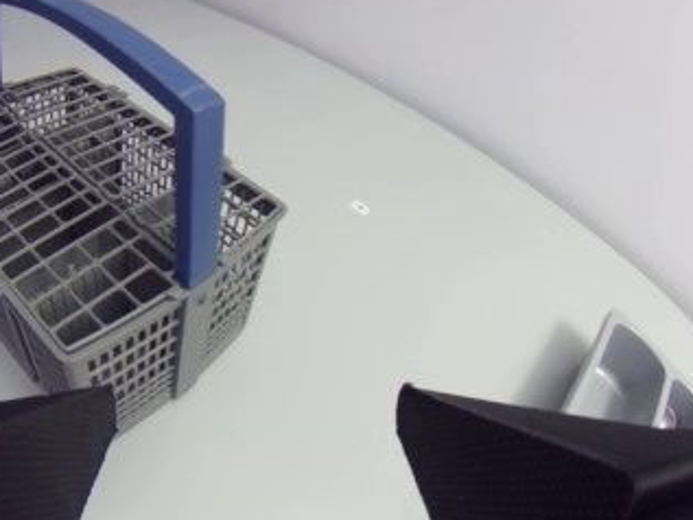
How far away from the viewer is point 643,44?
1.612ft

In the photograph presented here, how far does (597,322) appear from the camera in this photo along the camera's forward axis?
499 mm

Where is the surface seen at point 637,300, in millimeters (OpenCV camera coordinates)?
(376, 48, 558)

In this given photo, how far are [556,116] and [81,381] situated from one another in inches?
24.70

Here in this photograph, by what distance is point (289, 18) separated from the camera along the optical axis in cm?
73.8

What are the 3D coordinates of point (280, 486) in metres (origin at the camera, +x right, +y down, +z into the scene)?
(-0.037, 0.139, 0.282)

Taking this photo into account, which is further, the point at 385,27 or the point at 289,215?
the point at 385,27

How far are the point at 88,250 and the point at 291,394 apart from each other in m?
0.174

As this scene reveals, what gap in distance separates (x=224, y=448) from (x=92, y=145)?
20.7 cm

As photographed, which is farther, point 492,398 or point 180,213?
point 492,398

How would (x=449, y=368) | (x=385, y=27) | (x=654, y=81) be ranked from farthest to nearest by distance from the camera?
1. (x=385, y=27)
2. (x=654, y=81)
3. (x=449, y=368)

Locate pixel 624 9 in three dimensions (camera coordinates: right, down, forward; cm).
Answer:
(35.2, -29.9, 48.3)

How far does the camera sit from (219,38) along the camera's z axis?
69.5cm

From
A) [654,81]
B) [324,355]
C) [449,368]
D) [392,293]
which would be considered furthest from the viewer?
[654,81]

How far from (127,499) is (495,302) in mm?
359

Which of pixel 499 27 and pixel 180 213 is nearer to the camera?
pixel 180 213

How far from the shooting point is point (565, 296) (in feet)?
1.669

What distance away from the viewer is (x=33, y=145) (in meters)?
0.245

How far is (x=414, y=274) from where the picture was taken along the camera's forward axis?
0.452 meters

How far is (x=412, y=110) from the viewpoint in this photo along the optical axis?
0.693 metres

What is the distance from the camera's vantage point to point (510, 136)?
65.6 cm

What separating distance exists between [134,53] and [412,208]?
388mm

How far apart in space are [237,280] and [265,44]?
56.9 centimetres
